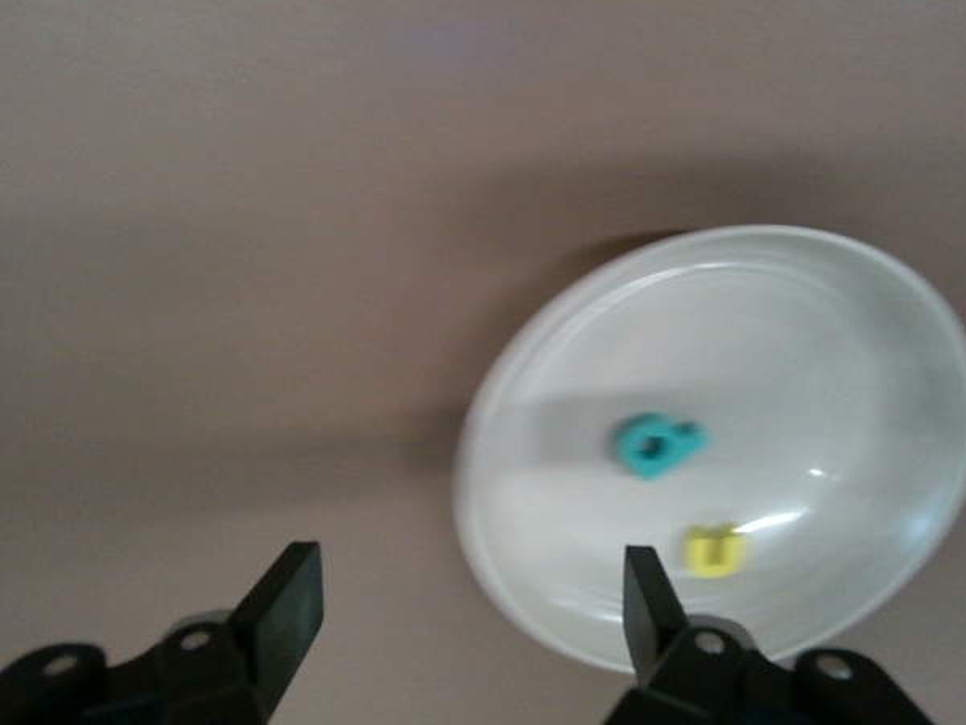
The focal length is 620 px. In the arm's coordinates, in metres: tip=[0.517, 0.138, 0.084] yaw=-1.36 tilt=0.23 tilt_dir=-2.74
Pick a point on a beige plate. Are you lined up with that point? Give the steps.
Beige plate: at (836, 339)
Spot straight below the gripper: (477, 446)
Gap right in the picture ≈ 0.138 m
Gap up in the picture ≈ 0.031 m
Picture right, in the arm's axes = (cos(yaw), sin(yaw)) = (cos(-1.36), sin(-1.36)) = (0.209, -0.978)
Picture up, in the arm's axes = (-sin(yaw), cos(yaw)) = (0.978, 0.209)
Move = gap right · picture right + gap up · picture up = 0.138 · (0.209, -0.978) + 0.031 · (0.978, 0.209) = (0.059, -0.128) m
Target = tip + move = (0.517, 0.138) + (0.059, -0.128) = (0.576, 0.010) m
Length of the move = √(0.059² + (-0.128)²) = 0.141 m
Lined up (within 0.02 m)? 0.141 ≥ 0.02, so no
